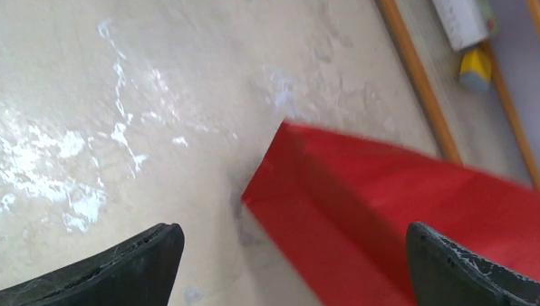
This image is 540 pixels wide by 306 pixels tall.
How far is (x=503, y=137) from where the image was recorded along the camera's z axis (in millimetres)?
582

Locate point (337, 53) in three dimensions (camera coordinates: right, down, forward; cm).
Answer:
(7.8, -11.4, 44.8)

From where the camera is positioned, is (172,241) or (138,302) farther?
(172,241)

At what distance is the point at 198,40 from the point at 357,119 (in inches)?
7.62

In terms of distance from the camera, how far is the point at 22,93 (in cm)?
30.2

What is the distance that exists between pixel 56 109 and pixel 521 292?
12.69 inches

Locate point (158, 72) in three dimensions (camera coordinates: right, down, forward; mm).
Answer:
(-95, -69, 350)

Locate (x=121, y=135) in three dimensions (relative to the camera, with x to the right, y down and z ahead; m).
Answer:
(-0.118, -0.014, 0.329)

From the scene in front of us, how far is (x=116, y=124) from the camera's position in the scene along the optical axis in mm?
328

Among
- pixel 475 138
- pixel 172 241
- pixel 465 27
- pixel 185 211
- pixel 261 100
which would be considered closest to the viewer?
pixel 172 241

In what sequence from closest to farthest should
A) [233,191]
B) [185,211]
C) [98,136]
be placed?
[98,136] < [185,211] < [233,191]

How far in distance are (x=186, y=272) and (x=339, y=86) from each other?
0.256 meters

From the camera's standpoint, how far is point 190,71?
0.364 m

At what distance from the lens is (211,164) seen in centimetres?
36.0

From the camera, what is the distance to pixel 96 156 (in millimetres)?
318

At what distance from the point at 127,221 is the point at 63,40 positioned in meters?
0.148

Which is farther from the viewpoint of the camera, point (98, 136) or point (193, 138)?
point (193, 138)

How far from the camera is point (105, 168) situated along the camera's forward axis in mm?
319

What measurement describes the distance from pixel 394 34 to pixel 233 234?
325 millimetres

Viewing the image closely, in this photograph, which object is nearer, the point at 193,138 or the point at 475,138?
the point at 193,138

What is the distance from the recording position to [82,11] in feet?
1.081

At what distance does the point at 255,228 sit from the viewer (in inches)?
14.55

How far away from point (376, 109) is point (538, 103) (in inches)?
11.22
